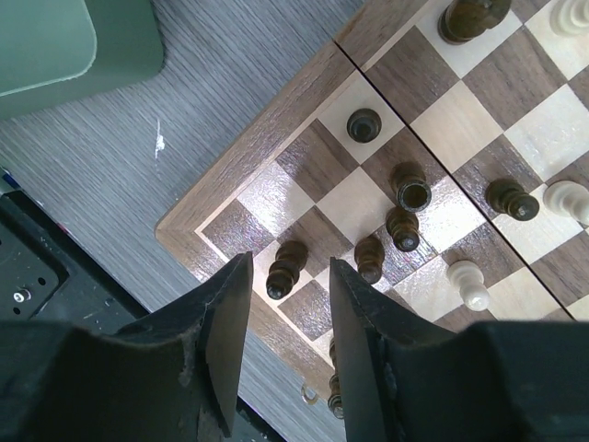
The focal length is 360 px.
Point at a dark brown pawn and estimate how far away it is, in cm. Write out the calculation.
Pixel: (291, 255)
Opposite edges: (272, 264), (298, 276)
Size in the image = √((298 − 272)² + (276 − 264)²) = 29 px
Real size ≈ 1.4 cm
Distance from the camera = focal length × real size / size in the image = 360 × 1.4 / 29 = 17.4 cm
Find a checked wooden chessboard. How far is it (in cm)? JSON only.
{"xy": [491, 108], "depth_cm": 15.6}
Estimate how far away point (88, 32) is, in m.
0.200
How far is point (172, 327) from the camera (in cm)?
7.4
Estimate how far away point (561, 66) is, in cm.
14.7
